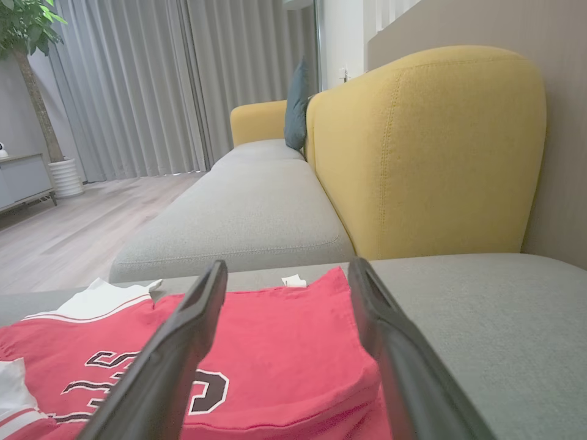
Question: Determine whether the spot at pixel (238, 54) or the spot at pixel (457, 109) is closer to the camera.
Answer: spot at pixel (457, 109)

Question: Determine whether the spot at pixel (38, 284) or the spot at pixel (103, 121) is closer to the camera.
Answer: spot at pixel (38, 284)

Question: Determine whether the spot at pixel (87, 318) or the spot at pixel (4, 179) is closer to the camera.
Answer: spot at pixel (87, 318)

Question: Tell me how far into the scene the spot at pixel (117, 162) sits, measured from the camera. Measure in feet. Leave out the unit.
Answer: 12.1

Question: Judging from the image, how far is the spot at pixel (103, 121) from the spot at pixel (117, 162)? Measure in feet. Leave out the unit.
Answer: 1.6

